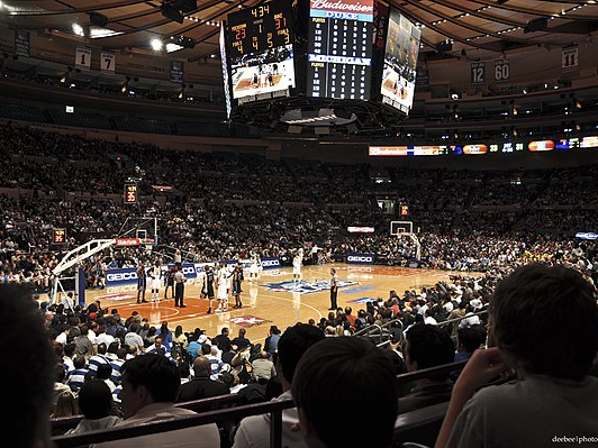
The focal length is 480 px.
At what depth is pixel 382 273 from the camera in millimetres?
32892

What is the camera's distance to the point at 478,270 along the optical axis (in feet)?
113

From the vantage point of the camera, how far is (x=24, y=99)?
38582 millimetres

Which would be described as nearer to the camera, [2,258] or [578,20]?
[2,258]

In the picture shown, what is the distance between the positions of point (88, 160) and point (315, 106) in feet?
92.8

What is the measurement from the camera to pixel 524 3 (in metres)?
23.9

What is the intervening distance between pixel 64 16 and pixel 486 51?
2854 cm

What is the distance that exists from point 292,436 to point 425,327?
1.77 metres

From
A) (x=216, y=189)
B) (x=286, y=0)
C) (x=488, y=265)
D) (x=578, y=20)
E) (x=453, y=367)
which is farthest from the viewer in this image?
(x=216, y=189)

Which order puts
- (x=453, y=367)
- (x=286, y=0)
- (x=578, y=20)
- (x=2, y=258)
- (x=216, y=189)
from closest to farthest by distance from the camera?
(x=453, y=367)
(x=286, y=0)
(x=2, y=258)
(x=578, y=20)
(x=216, y=189)

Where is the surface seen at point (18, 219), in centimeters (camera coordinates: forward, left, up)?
(2803, 1651, 27)

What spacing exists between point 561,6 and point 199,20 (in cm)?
1801

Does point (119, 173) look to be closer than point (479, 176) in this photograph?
Yes

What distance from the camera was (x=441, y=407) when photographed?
2.82 metres

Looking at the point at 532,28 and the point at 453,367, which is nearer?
the point at 453,367

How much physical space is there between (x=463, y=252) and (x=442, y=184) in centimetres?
1564

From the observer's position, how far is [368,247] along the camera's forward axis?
4102 centimetres

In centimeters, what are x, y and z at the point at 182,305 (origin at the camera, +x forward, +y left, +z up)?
(2020, 490, -345)

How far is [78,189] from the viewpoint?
34294mm

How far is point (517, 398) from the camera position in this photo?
1.52 m

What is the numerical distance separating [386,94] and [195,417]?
15.2 metres

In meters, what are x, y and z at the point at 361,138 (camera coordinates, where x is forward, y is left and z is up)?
(50.29, -6.47, 8.88)

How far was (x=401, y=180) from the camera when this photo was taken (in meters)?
52.8
